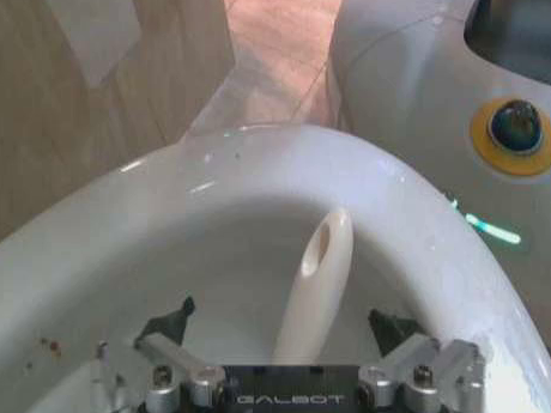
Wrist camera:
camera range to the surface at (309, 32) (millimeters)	943
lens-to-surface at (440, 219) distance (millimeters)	169
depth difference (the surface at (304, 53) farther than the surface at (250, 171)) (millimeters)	741
